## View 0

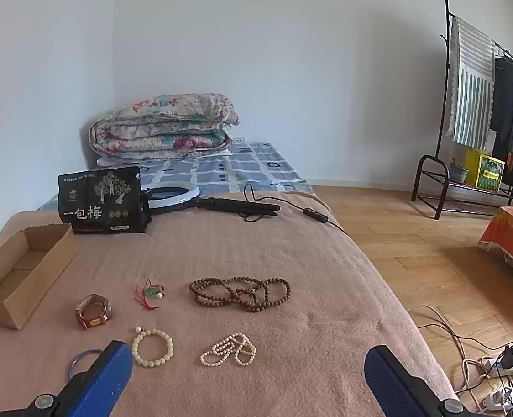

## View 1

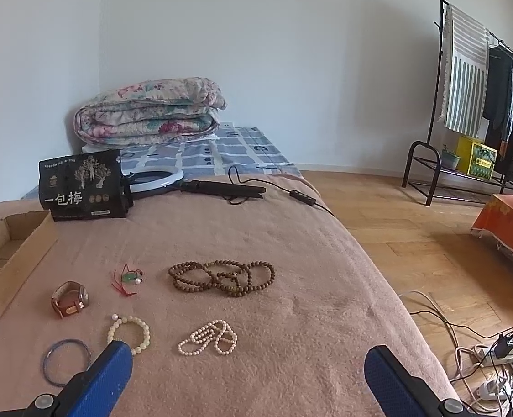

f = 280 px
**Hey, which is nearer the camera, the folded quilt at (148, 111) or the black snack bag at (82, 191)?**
black snack bag

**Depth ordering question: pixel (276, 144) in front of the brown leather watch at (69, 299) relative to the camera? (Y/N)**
N.

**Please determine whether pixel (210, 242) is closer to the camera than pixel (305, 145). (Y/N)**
Y.

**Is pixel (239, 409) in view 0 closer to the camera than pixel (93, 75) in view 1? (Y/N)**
Y.

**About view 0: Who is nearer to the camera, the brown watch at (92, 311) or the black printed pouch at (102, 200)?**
brown watch

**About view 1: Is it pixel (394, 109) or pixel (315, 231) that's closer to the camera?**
pixel (315, 231)

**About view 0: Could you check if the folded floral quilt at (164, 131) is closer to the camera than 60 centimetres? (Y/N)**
N.

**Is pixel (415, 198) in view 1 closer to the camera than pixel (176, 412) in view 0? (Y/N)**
N.

